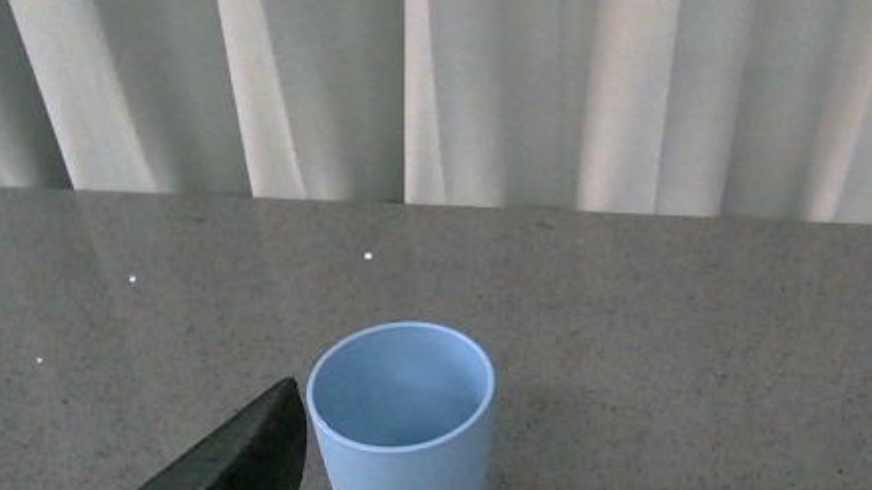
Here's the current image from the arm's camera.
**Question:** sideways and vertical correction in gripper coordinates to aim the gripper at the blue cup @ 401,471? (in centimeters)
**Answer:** left by 6.9cm and down by 16.6cm

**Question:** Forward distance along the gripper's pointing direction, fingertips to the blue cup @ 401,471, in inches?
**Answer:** 5.9in

